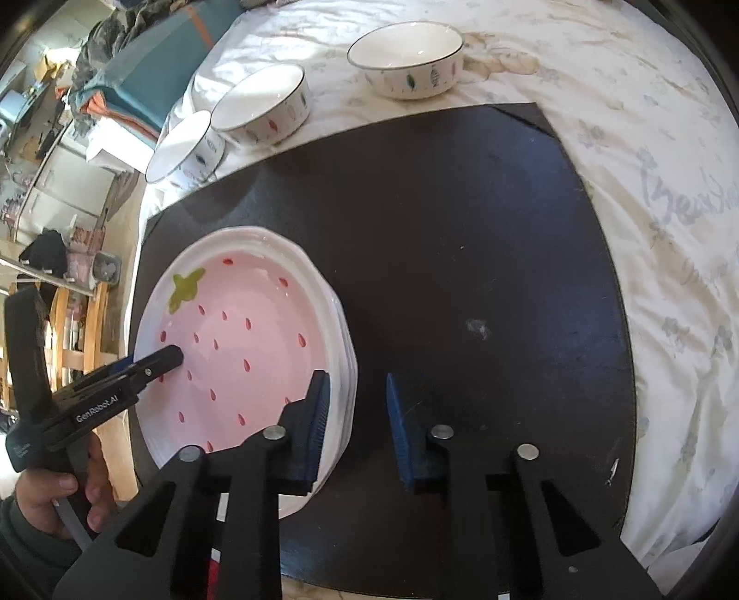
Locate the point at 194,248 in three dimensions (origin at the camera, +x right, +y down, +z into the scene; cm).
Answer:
(-12.6, -4.5, 19.0)

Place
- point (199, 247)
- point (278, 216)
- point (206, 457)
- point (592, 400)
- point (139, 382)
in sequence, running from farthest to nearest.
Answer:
point (278, 216) > point (199, 247) > point (139, 382) > point (592, 400) > point (206, 457)

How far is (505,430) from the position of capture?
0.461ft

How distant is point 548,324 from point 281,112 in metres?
0.28

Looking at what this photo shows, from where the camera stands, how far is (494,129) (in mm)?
183

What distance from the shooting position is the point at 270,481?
0.06 meters

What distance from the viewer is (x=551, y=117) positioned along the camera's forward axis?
0.17 m

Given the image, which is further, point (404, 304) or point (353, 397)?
point (404, 304)

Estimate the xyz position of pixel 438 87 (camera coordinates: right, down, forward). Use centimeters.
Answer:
(7.3, -20.0, 19.5)

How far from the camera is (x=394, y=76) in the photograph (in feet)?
0.60

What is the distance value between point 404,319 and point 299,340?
67mm

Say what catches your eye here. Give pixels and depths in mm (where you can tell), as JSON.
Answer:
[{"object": "white floral cloth", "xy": [647, 185]}, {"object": "mat", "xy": [462, 277], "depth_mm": 170}]

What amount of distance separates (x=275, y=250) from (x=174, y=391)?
0.488ft

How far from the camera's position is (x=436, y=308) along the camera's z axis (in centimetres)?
17.1

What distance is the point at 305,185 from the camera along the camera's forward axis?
0.23 metres

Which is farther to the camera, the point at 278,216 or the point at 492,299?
the point at 278,216

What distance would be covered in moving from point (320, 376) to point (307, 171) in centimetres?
19.2

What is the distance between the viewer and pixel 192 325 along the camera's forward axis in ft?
0.68
